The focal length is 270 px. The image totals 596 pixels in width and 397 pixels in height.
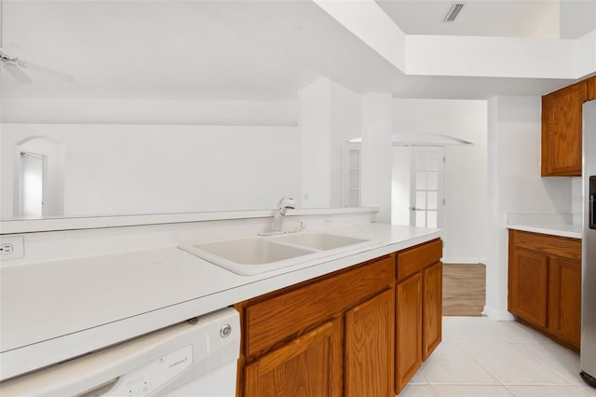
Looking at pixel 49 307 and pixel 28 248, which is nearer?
pixel 49 307

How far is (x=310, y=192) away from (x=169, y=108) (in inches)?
91.9

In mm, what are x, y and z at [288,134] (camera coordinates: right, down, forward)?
(-139, -906, 3857)

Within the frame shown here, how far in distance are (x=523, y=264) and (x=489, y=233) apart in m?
0.37

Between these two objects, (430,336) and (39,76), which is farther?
(39,76)

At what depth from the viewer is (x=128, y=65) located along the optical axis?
3037 mm

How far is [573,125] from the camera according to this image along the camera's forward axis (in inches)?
86.4

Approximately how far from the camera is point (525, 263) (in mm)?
2287

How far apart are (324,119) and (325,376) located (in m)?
2.93

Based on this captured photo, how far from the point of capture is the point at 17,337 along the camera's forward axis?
42cm

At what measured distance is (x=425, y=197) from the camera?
4.43m

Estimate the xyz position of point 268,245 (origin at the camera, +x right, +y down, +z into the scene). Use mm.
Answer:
(-149, 239, 1382)

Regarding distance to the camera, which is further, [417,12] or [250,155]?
[250,155]

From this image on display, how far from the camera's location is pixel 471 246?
4332 mm

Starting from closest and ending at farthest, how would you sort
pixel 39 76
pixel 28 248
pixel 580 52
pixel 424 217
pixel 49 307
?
1. pixel 49 307
2. pixel 28 248
3. pixel 580 52
4. pixel 39 76
5. pixel 424 217

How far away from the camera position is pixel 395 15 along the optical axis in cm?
256

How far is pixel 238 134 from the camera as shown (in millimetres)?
3742

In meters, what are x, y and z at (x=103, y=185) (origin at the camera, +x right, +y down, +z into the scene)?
(-1.64, -0.11, 2.29)

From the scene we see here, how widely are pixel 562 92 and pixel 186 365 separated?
3260 mm

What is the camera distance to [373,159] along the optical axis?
2359 mm

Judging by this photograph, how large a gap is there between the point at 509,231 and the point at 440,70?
5.19 feet

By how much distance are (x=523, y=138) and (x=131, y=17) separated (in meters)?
3.63

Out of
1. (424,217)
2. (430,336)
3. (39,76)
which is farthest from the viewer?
(424,217)
